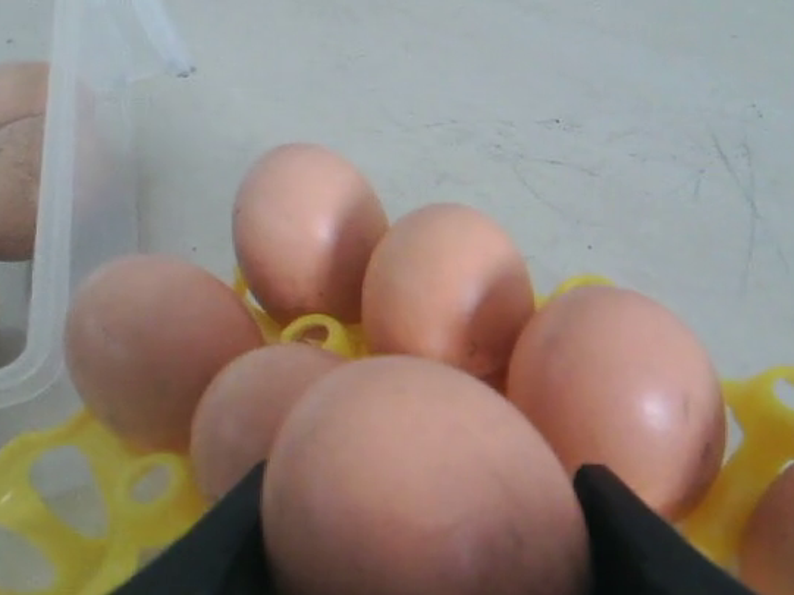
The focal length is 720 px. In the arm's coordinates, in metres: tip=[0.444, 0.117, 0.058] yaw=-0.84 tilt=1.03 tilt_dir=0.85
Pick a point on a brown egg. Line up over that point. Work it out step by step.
Brown egg: at (423, 526)
Spot straight below the gripper: (433, 514)
Error right in the image: about 0.005 m
Error up in the image: about -0.018 m
Image right, in the arm's axes = (cos(yaw), sin(yaw)) = (cos(-0.84), sin(-0.84)) = (0.667, -0.745)
Image up, in the arm's axes = (-sin(yaw), cos(yaw)) = (0.745, 0.667)
Move = error right * image right + error up * image up = 0.005 * (0.667, -0.745) + (-0.018) * (0.745, 0.667) = (-0.010, -0.016) m
New position = tip + move = (0.444, 0.117) + (-0.010, -0.016) = (0.434, 0.101) m
Length of the move = sqrt((-0.010)^2 + (-0.016)^2) = 0.019 m
Lined up already (within 0.02 m)? 0.019 < 0.02, so yes
